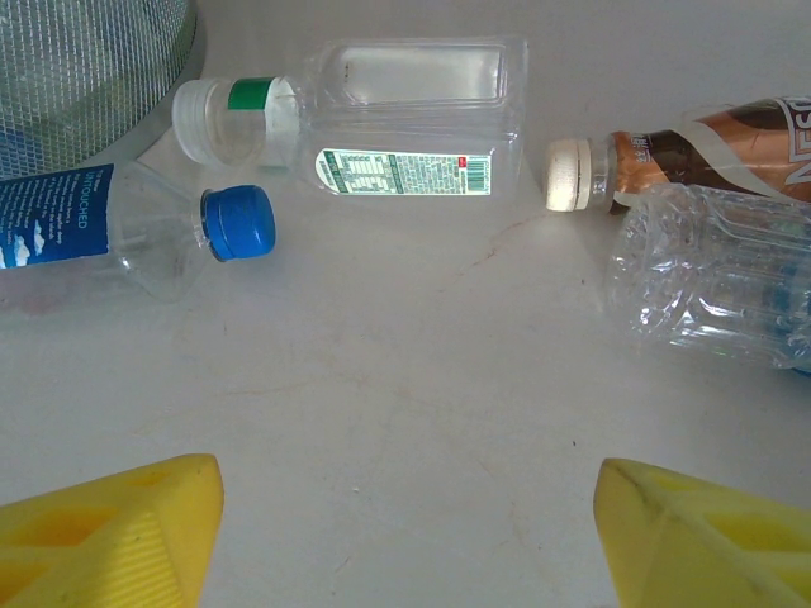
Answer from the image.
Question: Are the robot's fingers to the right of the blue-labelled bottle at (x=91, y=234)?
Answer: Yep

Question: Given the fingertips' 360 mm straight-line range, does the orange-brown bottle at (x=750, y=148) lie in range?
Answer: Yep

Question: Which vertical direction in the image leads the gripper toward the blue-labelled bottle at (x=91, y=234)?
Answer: Up

